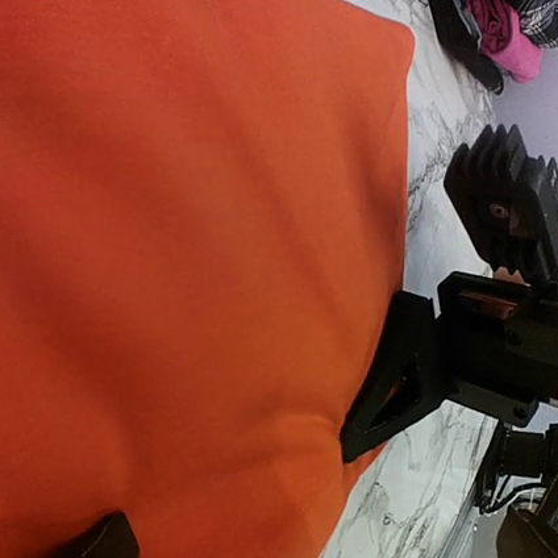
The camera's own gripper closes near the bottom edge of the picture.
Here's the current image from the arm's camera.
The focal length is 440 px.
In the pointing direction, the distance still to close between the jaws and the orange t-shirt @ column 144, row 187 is 3.3 cm.
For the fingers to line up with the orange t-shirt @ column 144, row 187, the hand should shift 3.9 cm to the left.
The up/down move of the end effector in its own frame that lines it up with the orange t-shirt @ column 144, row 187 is 7.5 cm up.
